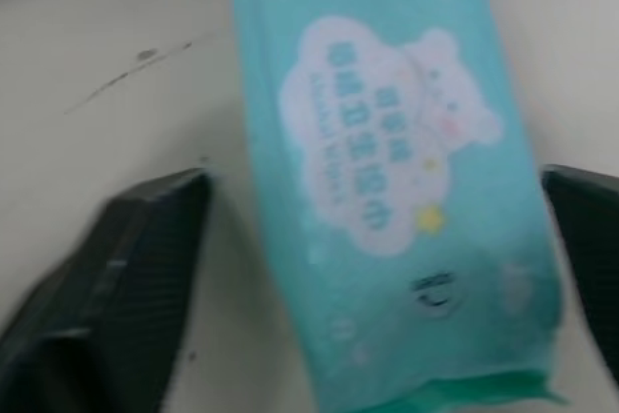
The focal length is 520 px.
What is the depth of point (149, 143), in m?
0.106
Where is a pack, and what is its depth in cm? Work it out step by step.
Position in the image: (388, 159)
Edges: (259, 192), (523, 124)
Span in the image = √((523 - 259)² + (192 - 124)²) = 273 px
True span ≈ 4.9 cm
Depth = focal length × true span / span in the image = 520 × 4.9 / 273 = 9.3 cm
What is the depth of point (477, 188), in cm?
8.8
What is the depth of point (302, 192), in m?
0.084
